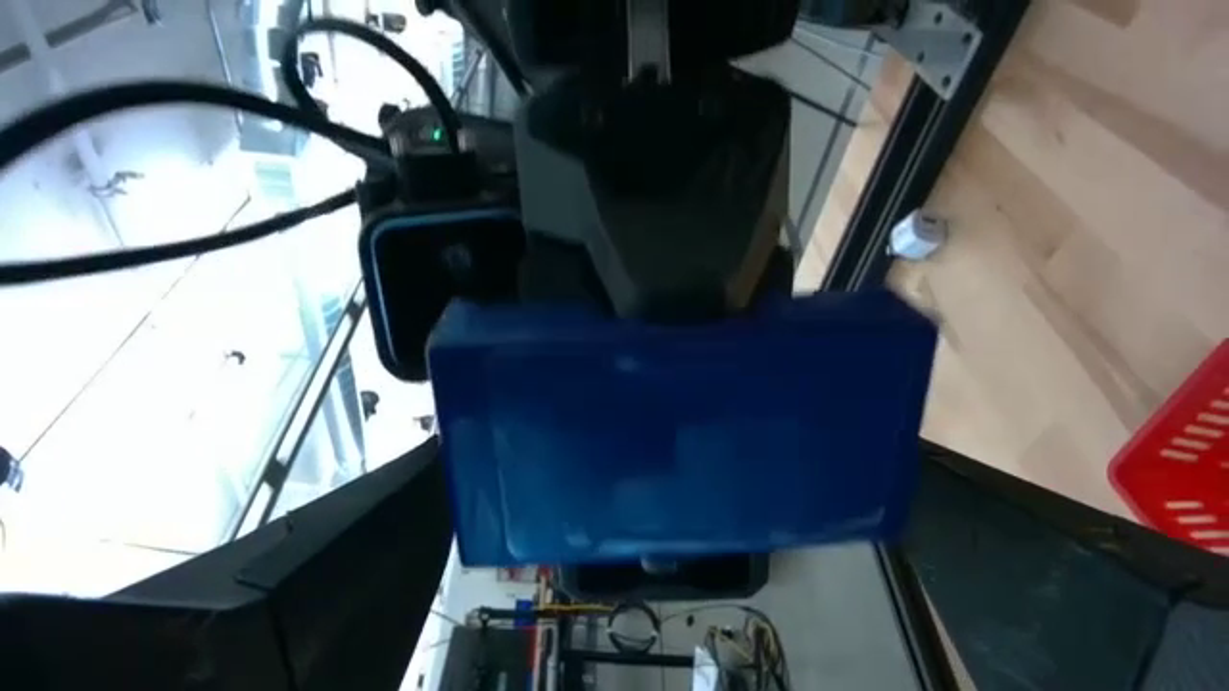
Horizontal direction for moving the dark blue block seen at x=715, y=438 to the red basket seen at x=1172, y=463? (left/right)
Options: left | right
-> right
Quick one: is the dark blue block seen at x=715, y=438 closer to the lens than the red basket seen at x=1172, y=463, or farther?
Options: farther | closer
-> closer
